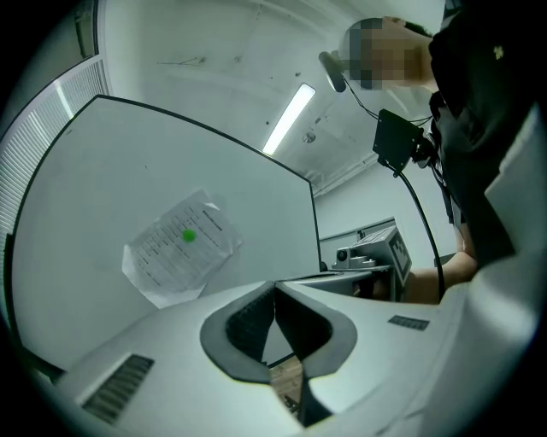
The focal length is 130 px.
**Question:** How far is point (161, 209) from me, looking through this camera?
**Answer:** about 26.2 cm

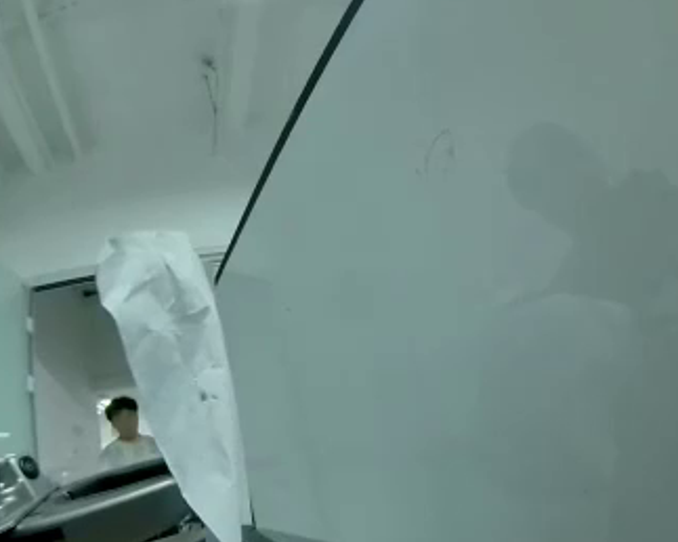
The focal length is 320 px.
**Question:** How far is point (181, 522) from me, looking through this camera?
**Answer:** about 11.8 cm

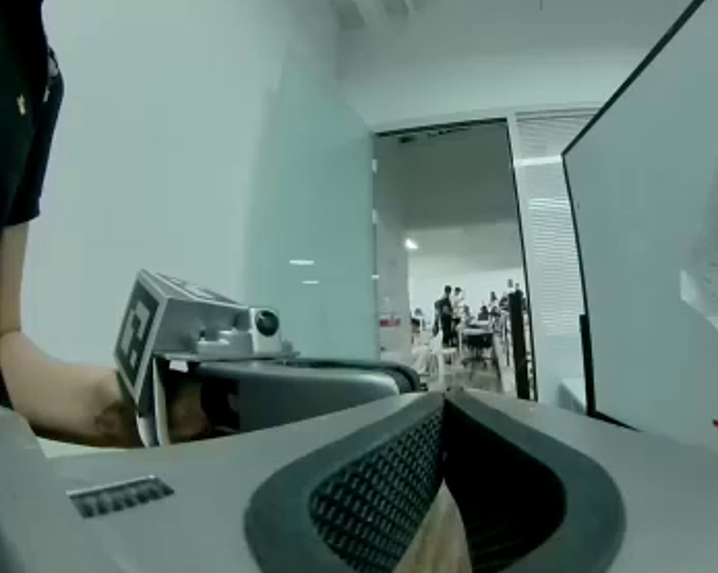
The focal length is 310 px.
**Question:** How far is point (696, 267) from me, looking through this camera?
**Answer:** about 35.4 cm

